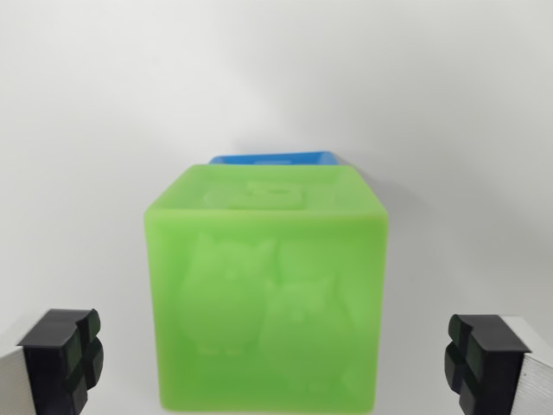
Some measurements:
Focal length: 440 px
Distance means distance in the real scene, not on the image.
What is the direct line distance between the point at (346, 210) and the point at (142, 153)?
roughly 12.6 cm
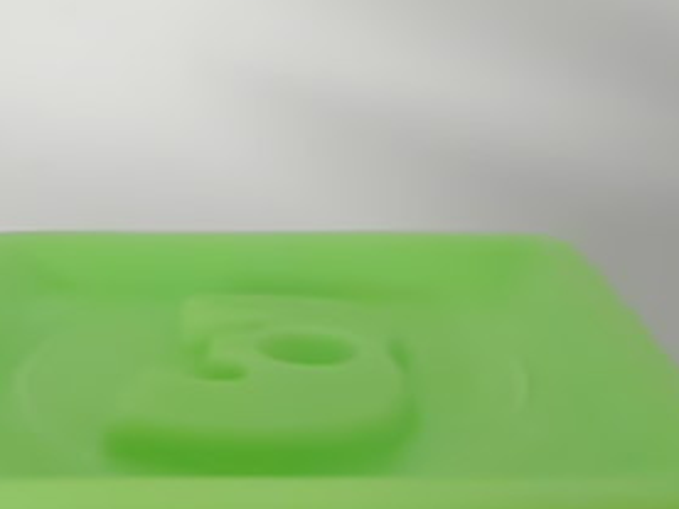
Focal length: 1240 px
What is the direct line distance between the point at (210, 256) and the point at (190, 188)?
roughly 13.5 cm
